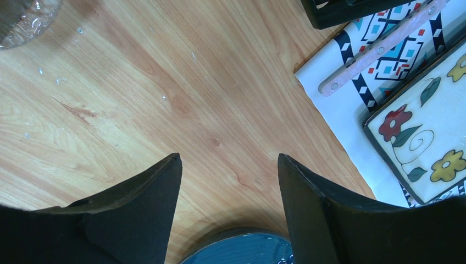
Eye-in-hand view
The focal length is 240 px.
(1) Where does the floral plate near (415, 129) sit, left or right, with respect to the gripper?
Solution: right
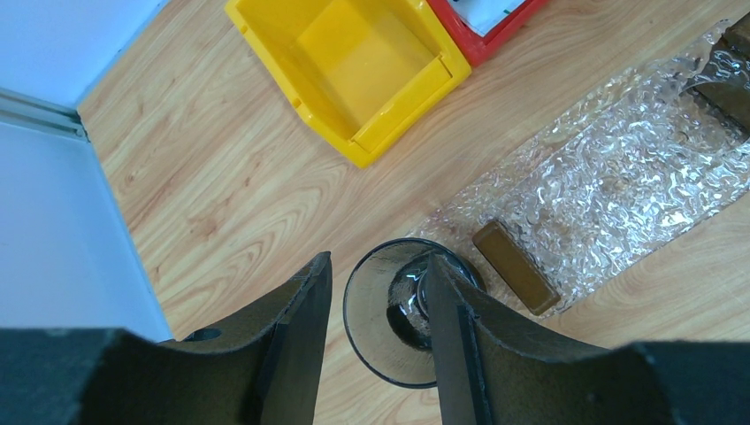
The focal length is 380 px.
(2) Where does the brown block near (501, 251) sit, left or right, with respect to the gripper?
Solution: right
